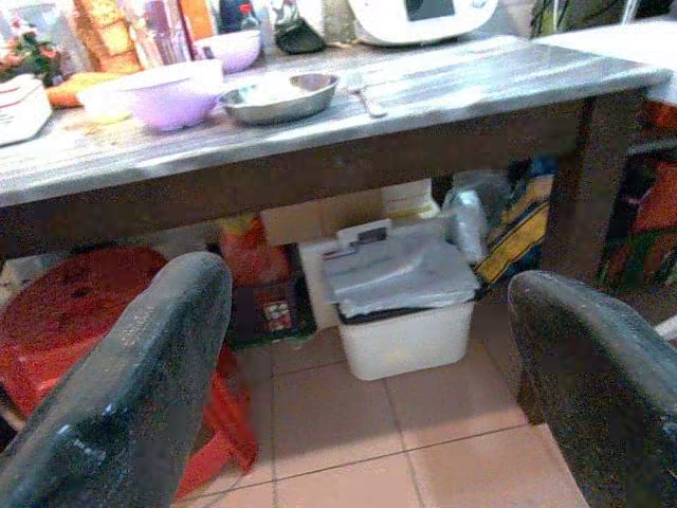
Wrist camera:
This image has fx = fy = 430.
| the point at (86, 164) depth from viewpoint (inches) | 19.0 |
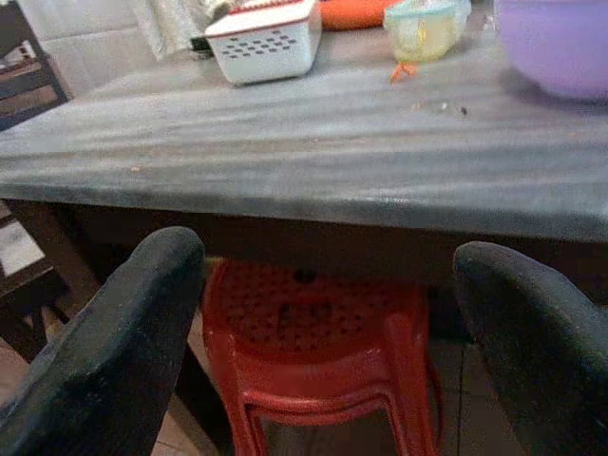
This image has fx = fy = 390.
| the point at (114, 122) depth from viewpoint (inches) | 15.1 |
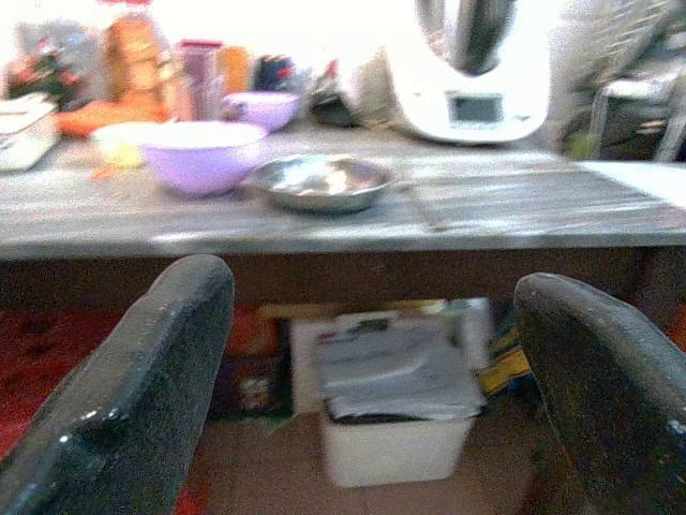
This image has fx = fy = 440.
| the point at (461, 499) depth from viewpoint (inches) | 36.9 |
